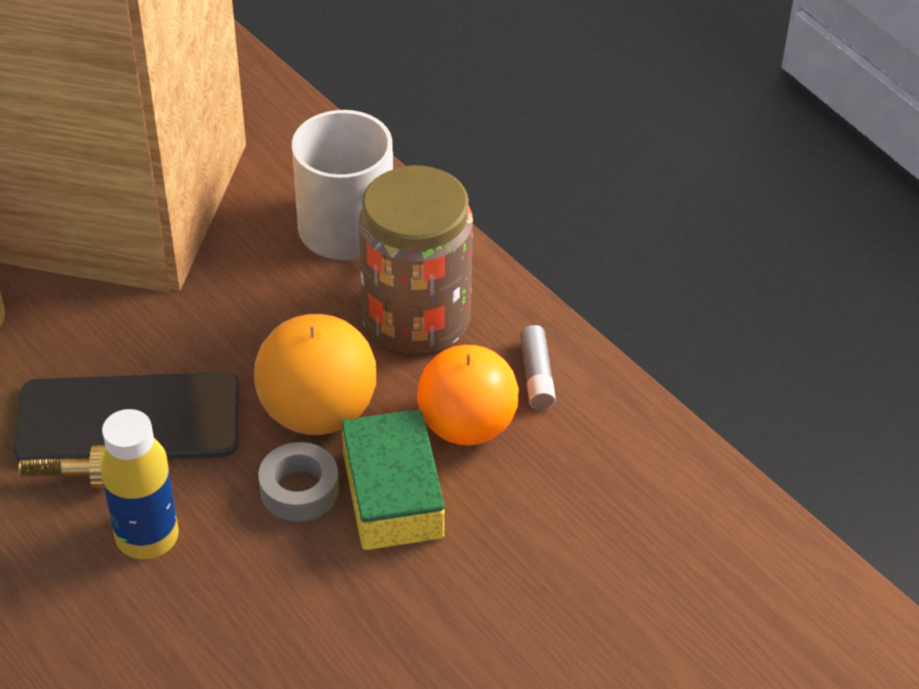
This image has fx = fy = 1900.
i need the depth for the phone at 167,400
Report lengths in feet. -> Maybe 4.4 ft.
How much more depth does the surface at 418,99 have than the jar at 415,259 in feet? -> The surface at 418,99 sits 4.1 ft further back.
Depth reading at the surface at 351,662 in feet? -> Roughly 3.9 ft.
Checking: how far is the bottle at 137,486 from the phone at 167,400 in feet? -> Around 0.5 ft, point to point.
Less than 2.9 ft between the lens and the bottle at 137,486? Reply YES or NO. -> NO
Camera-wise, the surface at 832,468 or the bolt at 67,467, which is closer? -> Closer: the bolt at 67,467
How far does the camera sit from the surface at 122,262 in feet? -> It's about 4.6 ft away.
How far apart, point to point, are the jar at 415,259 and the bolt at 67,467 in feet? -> That's roughly 0.9 ft.
